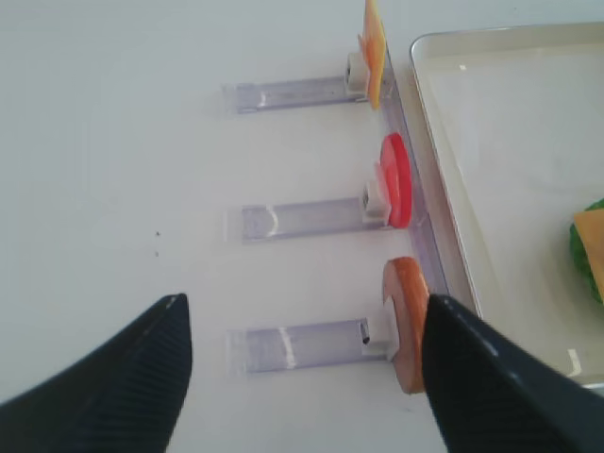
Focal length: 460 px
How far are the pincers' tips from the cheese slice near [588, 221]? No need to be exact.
331 mm.
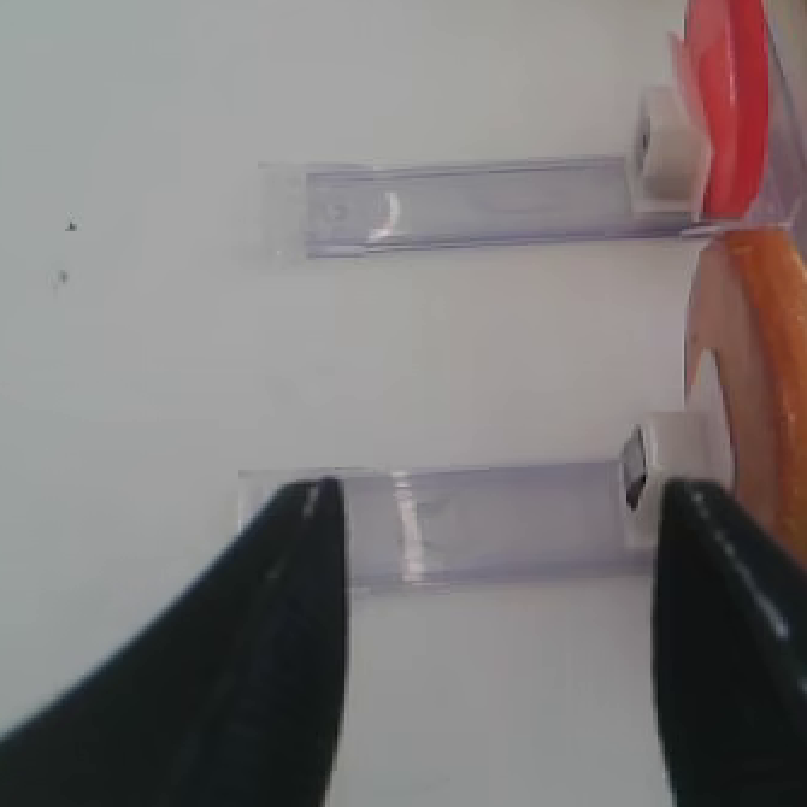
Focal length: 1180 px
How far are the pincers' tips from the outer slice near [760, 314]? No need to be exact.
152 mm.
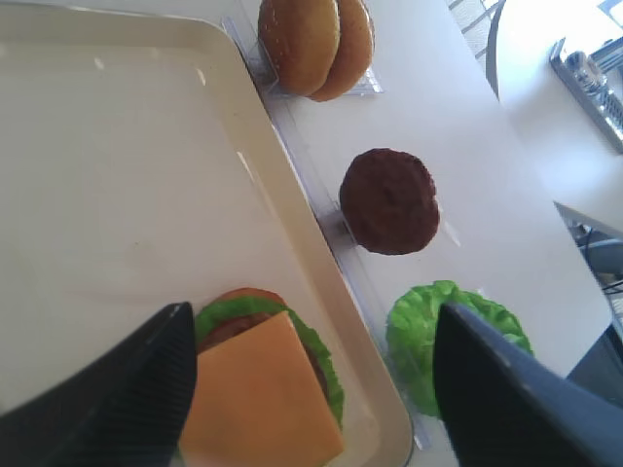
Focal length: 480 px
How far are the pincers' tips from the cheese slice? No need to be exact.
156 mm.
